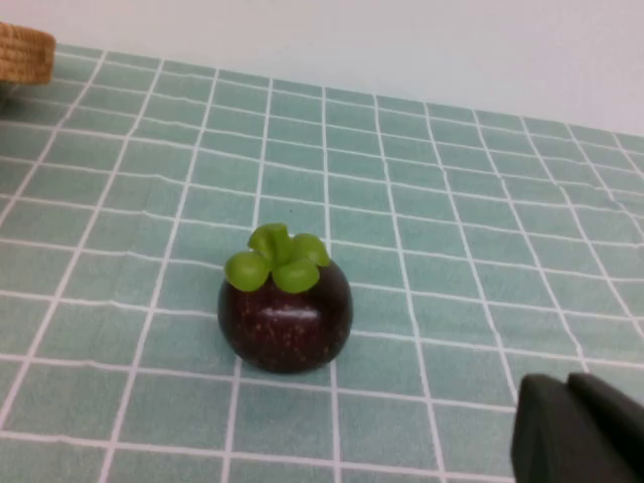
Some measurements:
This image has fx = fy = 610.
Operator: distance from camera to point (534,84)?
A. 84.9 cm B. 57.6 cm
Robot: B
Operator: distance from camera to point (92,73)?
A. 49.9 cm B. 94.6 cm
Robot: A
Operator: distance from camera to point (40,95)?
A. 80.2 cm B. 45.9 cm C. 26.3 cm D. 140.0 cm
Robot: B
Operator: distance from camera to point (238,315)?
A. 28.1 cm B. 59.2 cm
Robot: A
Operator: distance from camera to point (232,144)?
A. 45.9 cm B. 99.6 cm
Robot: A
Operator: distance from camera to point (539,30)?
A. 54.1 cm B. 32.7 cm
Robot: A
